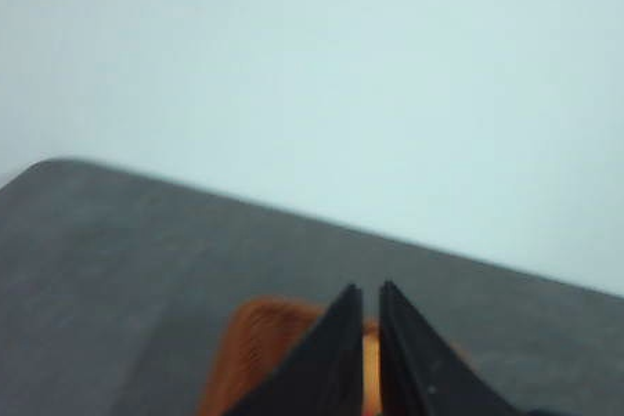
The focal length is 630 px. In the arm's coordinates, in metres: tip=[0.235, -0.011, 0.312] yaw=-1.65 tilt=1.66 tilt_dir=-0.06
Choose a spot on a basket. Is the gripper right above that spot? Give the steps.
Basket: at (249, 350)
Where the gripper would land: below the image
Gap right in the image ~ -0.033 m
Gap up in the image ~ 0.311 m
Image right, in the arm's axes = (cos(yaw), sin(yaw)) = (cos(-1.65), sin(-1.65)) = (-0.079, -0.997)
Image up, in the arm's axes = (-sin(yaw), cos(yaw)) = (0.997, -0.079)
Move = gap right * image right + gap up * image up = -0.033 * (-0.079, -0.997) + 0.311 * (0.997, -0.079) = (0.313, 0.008) m
Target = tip + move = (0.235, -0.011) + (0.313, 0.008) = (0.548, -0.003) m
Length of the move = sqrt(0.313**2 + 0.008**2) = 0.313 m
Lined up (within 0.02 m)? 0.313 >= 0.02, so no
